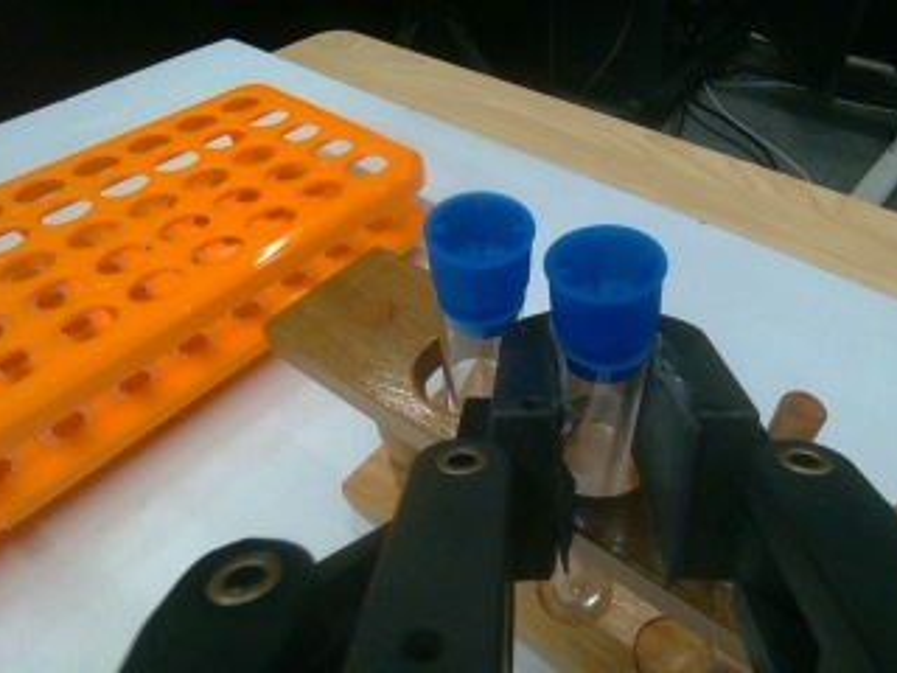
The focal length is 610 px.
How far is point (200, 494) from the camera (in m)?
0.199
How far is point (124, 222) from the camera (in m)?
0.221
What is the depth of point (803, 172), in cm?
147.9
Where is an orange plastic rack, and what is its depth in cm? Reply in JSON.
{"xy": [127, 259], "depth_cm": 21.1}
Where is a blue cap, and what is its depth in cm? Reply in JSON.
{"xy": [606, 259], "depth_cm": 7.0}
